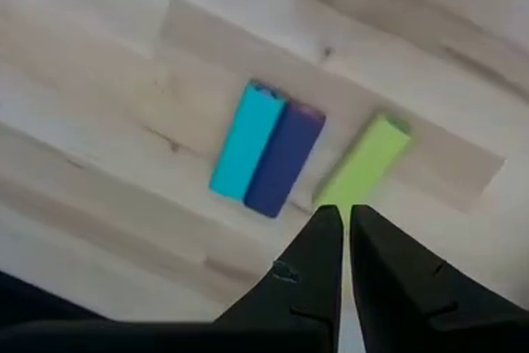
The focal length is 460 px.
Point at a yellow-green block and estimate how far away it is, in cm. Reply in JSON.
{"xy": [378, 147], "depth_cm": 26.8}
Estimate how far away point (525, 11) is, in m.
0.23
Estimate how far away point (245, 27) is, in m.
0.26
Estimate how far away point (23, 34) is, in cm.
28.0
